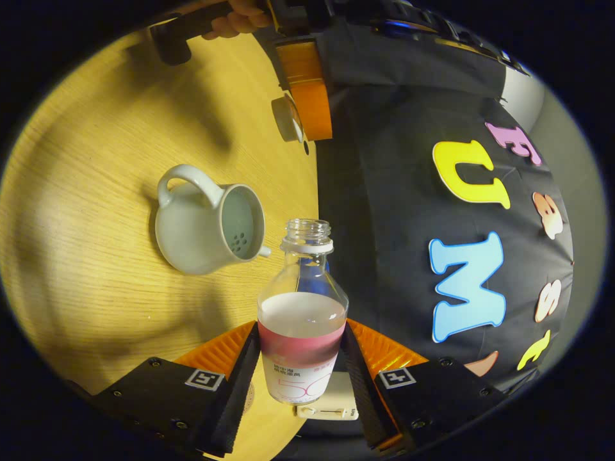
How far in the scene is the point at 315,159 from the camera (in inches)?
27.11

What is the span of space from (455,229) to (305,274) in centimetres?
59.8

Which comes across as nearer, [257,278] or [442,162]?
[257,278]

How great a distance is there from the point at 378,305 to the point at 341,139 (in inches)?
25.44

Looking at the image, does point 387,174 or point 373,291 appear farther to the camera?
point 387,174

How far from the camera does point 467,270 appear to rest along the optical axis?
0.455 m

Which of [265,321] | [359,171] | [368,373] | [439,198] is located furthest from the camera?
[359,171]

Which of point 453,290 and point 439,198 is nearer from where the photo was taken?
point 453,290

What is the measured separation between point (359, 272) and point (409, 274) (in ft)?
0.474

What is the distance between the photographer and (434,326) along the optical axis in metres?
0.434

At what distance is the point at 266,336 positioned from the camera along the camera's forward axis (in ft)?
0.350

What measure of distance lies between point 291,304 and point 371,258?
488 mm

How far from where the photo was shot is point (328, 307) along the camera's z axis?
0.353 feet

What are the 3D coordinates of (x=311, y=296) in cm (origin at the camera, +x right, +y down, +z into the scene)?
(0.3, 4.2, 10.9)

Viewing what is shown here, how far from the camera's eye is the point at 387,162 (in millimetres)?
625

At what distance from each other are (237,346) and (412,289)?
52.7cm

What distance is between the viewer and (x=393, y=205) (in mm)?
583

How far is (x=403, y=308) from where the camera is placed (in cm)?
48.1

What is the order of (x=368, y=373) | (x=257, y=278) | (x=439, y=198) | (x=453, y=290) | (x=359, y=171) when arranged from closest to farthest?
(x=368, y=373) < (x=257, y=278) < (x=453, y=290) < (x=439, y=198) < (x=359, y=171)

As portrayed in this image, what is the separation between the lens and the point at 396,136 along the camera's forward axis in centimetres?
63.1

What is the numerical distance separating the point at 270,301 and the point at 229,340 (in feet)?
0.131

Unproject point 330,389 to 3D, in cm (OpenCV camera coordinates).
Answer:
(5.7, 39.7, 31.9)

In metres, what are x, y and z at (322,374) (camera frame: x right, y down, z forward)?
(0.012, 0.116, 0.112)
